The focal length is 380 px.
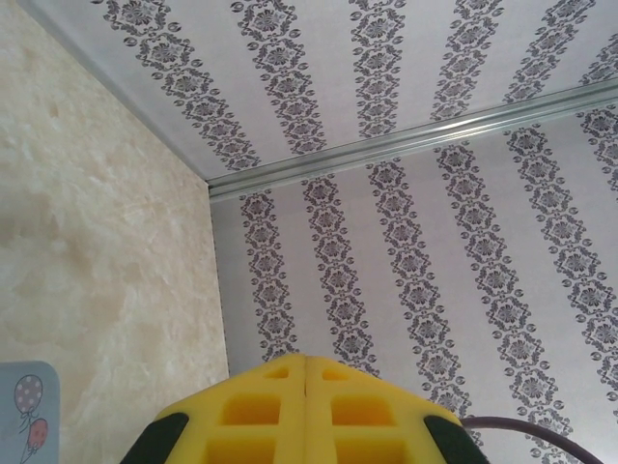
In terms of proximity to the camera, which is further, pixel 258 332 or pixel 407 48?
pixel 258 332

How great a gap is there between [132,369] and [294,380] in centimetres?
36.1

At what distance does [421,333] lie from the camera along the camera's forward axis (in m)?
0.659

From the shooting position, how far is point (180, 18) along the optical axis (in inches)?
16.78

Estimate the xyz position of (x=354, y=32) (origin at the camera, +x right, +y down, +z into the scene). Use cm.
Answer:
(6.8, -26.3, 48.9)

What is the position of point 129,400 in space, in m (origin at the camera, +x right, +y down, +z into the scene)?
(-0.166, 0.159, 0.362)

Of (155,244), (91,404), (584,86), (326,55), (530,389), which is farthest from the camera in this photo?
(584,86)

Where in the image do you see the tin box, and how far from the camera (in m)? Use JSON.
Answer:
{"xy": [29, 414], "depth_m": 0.176}

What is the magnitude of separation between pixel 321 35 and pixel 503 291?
0.507m

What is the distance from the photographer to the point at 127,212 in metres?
0.433

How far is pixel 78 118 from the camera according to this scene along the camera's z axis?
0.383m

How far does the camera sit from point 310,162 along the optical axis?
0.765 metres

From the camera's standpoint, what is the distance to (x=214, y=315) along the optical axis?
2.017ft

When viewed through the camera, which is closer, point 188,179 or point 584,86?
point 188,179

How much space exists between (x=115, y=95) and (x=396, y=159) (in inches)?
19.97

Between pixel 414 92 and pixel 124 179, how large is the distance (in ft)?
1.542

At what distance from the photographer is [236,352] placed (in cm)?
70.1

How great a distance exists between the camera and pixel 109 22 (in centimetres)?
41.3
